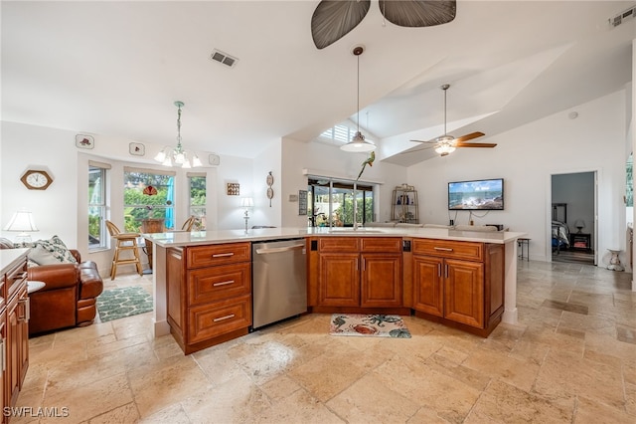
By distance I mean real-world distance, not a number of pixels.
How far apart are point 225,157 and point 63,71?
9.47 ft

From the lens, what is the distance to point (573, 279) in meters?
4.30

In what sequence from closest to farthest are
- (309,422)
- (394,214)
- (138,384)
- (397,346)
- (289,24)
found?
(309,422)
(138,384)
(397,346)
(289,24)
(394,214)

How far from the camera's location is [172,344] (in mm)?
2193

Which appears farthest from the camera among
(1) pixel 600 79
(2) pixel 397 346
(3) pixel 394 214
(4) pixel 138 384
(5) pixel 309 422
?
(3) pixel 394 214

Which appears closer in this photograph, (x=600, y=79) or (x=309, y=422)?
(x=309, y=422)

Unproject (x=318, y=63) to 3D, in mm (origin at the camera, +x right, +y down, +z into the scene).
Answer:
(6, -1829, 3189)

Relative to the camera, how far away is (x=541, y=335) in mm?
2326

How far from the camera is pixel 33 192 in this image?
3.67 m

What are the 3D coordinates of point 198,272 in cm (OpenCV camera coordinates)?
(-94, 47, 204)

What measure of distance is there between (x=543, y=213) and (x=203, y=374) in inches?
294

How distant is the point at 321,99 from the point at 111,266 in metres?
4.63

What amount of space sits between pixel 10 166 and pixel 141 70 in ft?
8.24

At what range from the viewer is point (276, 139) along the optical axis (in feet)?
16.8

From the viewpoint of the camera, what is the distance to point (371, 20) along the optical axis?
104 inches

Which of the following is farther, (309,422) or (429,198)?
(429,198)

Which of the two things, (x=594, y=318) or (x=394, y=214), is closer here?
(x=594, y=318)

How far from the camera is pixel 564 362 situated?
191cm

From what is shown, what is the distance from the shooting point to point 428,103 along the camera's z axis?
5.35 metres

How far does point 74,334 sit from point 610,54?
757 cm

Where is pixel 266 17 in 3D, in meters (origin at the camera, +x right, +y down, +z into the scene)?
(-0.49, -1.85, 2.47)

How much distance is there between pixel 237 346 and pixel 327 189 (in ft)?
15.5

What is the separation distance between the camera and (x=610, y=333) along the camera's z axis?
2.36 meters
